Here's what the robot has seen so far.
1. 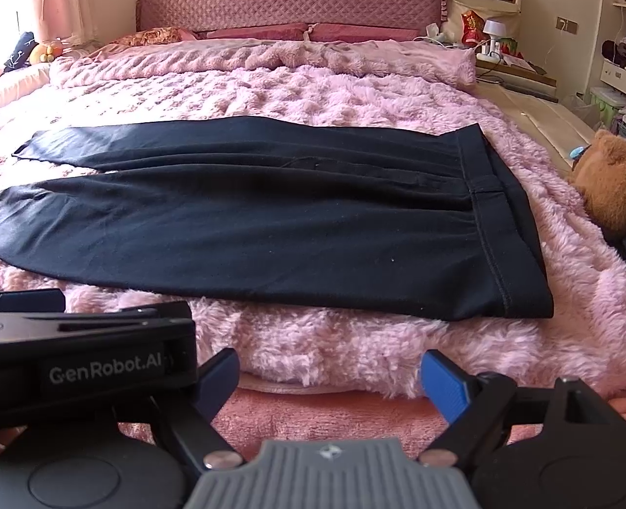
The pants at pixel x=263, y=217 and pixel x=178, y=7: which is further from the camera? pixel x=178, y=7
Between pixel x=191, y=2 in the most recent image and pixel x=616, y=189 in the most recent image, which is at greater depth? pixel x=191, y=2 in the most recent image
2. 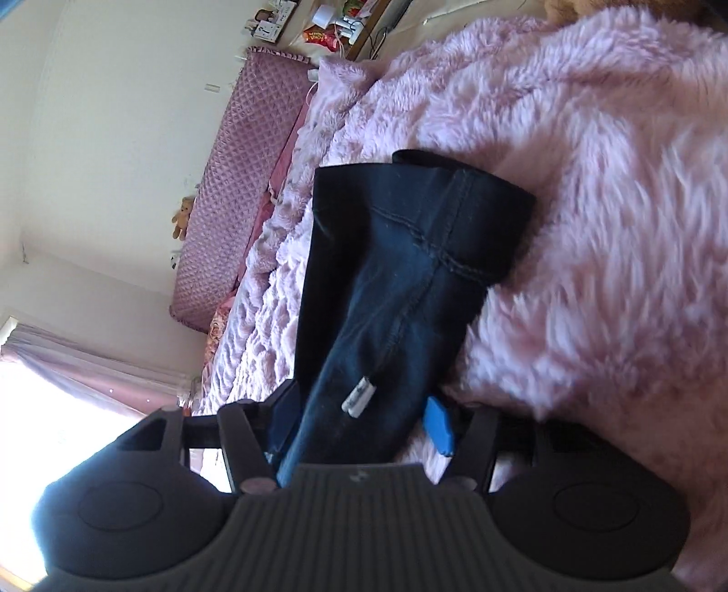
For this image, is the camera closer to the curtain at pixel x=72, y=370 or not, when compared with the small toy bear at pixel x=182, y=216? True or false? true
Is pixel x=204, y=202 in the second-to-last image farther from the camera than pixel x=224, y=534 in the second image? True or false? true
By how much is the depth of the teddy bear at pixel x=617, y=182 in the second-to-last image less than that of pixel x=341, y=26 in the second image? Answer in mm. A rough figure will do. 656
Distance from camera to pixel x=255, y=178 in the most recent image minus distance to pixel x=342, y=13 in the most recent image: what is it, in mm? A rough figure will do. 787
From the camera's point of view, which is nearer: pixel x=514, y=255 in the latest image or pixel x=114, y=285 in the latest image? pixel x=514, y=255 in the latest image
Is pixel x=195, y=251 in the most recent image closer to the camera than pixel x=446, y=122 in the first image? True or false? false
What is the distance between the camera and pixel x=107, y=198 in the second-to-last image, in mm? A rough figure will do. 399
